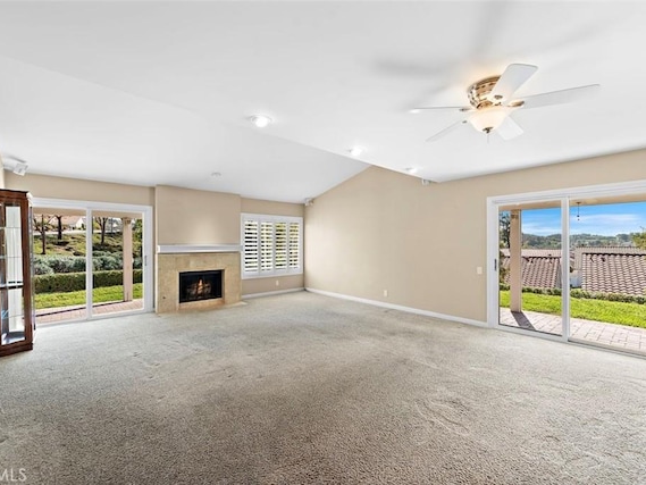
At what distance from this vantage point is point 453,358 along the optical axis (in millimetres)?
3785

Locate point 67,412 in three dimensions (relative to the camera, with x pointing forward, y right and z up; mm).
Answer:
(2583, -2142, -1429)

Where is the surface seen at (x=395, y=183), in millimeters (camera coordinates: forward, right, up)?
(6528, 1546, 1253)

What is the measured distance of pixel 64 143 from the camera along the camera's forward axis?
164 inches

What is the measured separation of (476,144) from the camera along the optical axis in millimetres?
3748

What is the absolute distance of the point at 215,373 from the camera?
3.37m

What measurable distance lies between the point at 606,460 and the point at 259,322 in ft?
15.1

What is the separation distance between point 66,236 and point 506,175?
26.1ft

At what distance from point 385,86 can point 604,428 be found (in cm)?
314

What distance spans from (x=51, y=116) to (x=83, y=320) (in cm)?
371

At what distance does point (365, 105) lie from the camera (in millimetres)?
2755

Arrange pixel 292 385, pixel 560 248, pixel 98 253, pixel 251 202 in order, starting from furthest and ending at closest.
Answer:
pixel 251 202, pixel 98 253, pixel 560 248, pixel 292 385

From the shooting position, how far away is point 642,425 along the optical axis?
2.40m

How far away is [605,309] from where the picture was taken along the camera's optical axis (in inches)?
172

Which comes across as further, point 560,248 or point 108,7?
point 560,248

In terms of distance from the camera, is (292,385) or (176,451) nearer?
(176,451)

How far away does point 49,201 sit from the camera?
5268 millimetres

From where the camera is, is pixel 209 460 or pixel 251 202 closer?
pixel 209 460

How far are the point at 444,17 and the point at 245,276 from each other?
6961 millimetres

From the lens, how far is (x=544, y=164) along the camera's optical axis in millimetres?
4493

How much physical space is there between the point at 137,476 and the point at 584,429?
3.16 m

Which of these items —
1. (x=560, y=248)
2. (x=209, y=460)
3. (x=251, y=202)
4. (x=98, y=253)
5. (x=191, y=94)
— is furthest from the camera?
(x=251, y=202)

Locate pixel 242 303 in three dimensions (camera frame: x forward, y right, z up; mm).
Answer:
(7098, -1858, -1416)
